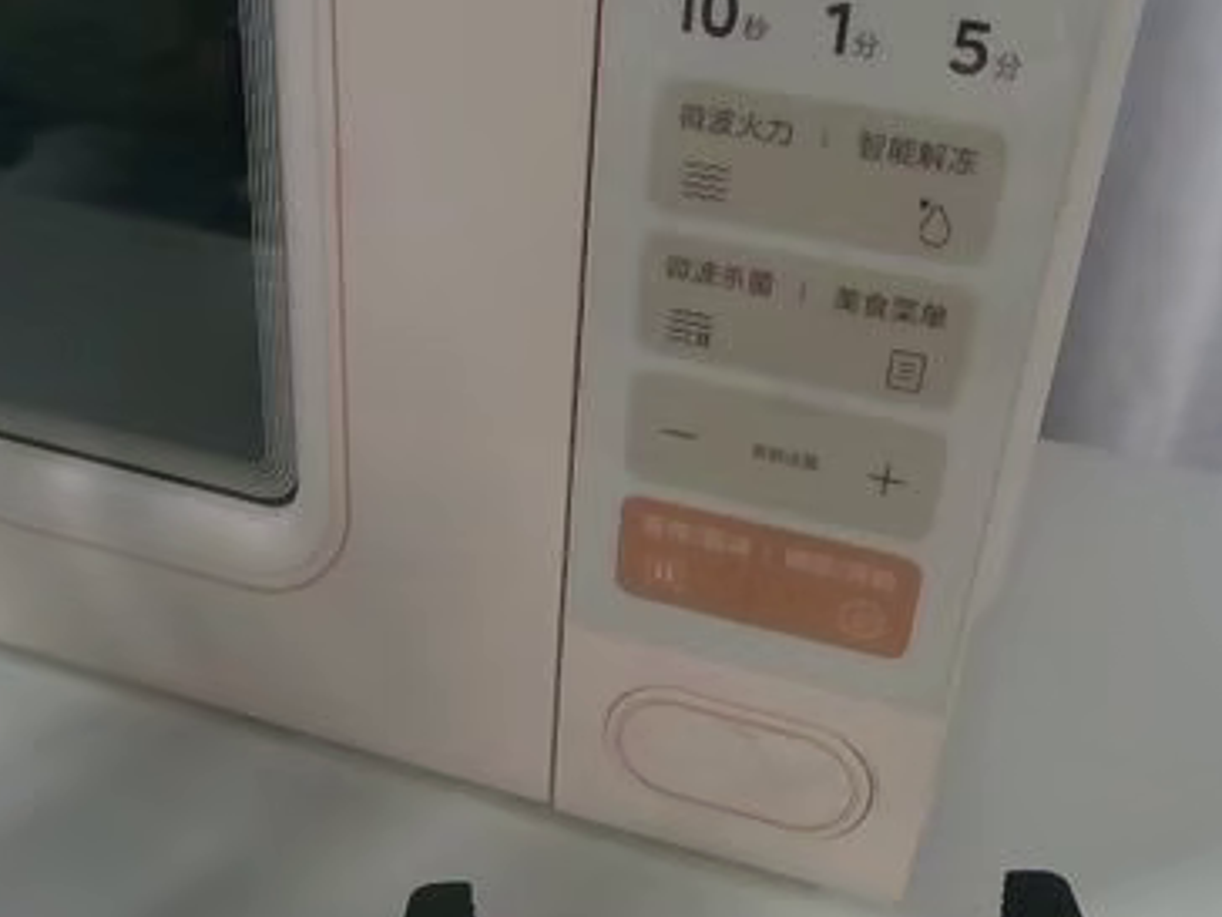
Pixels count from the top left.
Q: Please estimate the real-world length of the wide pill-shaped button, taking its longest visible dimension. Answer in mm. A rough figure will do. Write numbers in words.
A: Fifty-seven millimetres
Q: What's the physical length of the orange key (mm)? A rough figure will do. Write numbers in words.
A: Fifty-eight millimetres
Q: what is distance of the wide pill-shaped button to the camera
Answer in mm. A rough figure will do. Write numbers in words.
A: Two hundred seventy-three millimetres
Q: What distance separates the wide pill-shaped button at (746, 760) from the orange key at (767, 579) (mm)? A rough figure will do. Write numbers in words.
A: Forty-five millimetres
